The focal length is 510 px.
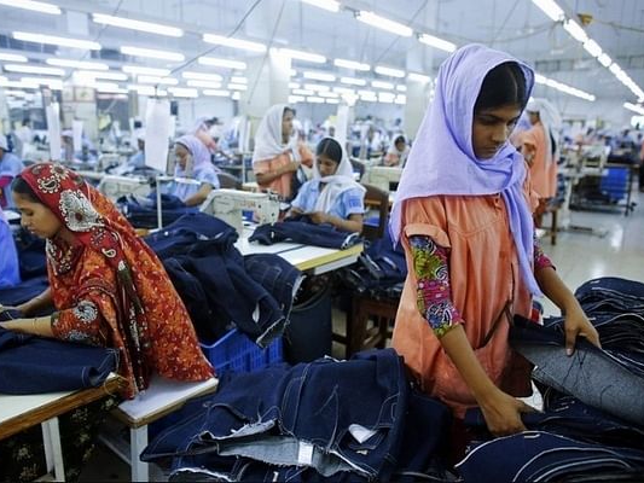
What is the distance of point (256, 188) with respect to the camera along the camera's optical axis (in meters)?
4.46

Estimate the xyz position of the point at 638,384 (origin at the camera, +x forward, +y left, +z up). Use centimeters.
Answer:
(92, -56, -25)

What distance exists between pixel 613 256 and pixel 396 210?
215 inches

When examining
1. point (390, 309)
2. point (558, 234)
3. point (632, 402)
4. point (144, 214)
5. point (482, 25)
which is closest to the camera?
point (632, 402)

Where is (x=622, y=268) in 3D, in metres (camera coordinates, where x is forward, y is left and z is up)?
(5.28, -3.03, -0.27)

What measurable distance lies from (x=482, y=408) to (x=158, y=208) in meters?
2.43

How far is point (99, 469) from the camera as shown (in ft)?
6.91

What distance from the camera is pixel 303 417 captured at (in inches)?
44.8

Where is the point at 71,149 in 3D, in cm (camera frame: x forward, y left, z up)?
(776, 383, 141)

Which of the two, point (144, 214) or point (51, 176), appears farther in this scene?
point (144, 214)

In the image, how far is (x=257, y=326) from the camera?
6.81 feet

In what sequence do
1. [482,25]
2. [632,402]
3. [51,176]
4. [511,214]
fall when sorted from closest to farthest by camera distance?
1. [632,402]
2. [511,214]
3. [51,176]
4. [482,25]

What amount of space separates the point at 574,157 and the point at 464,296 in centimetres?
875

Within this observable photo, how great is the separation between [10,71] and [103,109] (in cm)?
417

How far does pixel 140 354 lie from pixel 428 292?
3.39 feet

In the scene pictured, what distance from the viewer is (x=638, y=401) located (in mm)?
894

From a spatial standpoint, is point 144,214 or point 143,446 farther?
point 144,214

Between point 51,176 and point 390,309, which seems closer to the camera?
point 51,176

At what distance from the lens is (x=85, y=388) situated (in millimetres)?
1280

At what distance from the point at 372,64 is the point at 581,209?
15.1 feet

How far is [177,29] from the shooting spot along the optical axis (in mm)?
6138

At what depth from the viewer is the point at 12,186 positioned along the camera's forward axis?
1610 mm

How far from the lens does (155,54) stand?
842cm
